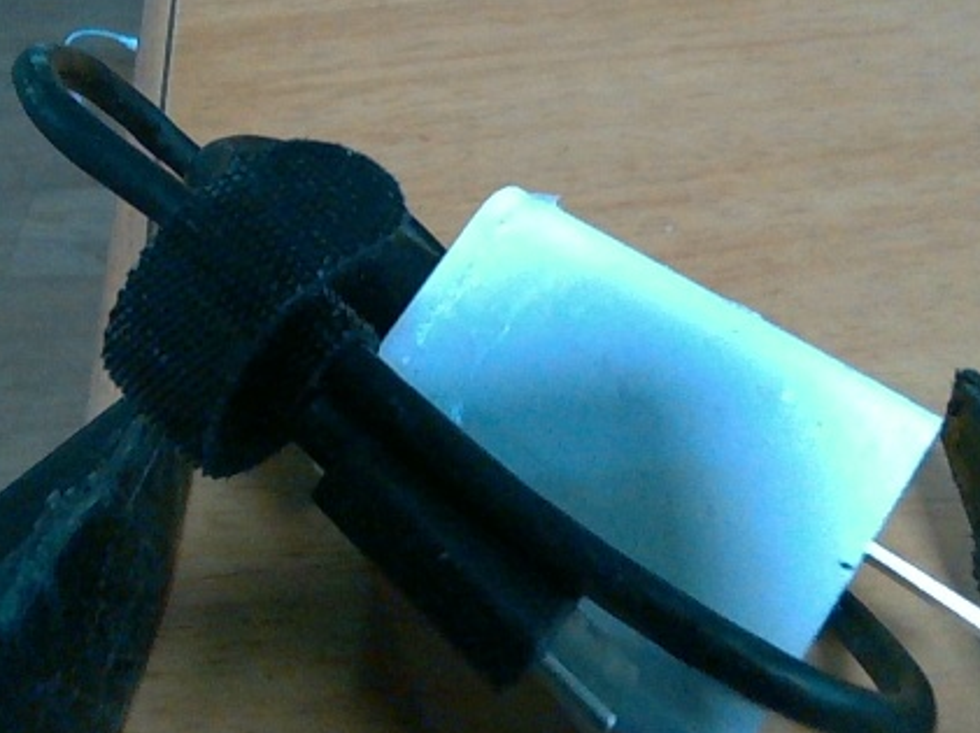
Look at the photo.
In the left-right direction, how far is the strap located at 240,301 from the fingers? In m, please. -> left: 0.025
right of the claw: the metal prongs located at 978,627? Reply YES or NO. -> YES
